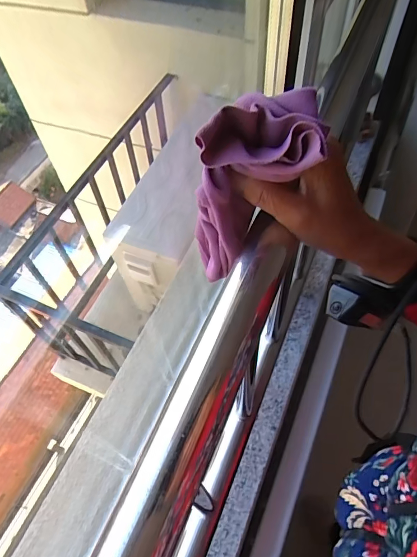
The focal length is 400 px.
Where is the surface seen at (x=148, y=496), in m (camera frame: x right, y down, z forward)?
(-0.030, 0.110, 0.202)

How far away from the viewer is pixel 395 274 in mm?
330

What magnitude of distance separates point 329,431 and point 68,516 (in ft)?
2.589

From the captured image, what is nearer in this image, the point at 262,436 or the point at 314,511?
the point at 262,436

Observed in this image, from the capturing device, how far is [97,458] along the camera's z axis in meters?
0.708

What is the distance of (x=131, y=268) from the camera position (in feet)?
4.408

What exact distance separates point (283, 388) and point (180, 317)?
0.805ft

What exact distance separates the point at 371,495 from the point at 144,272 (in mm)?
1015

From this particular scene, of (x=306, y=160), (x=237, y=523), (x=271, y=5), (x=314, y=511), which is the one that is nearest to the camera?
(x=306, y=160)

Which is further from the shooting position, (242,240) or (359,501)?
(359,501)

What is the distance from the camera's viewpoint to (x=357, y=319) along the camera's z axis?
36.6cm

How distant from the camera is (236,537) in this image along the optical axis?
59.5 cm

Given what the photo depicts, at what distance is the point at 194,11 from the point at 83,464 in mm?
1680

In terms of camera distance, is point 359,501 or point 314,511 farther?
point 314,511

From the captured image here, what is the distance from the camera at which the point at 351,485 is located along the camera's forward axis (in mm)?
440

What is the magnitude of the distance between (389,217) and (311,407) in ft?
2.533

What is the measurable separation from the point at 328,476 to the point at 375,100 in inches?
41.65

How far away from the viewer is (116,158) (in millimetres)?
1499

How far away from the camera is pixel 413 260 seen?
327mm

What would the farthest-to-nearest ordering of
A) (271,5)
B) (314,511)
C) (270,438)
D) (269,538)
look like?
(314,511) → (269,538) → (270,438) → (271,5)

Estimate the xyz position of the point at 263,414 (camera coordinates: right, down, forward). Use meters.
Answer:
(0.095, 0.234, 0.691)

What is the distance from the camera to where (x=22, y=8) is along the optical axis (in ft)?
5.731

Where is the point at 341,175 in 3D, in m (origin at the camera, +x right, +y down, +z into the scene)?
(0.092, -0.071, 0.276)
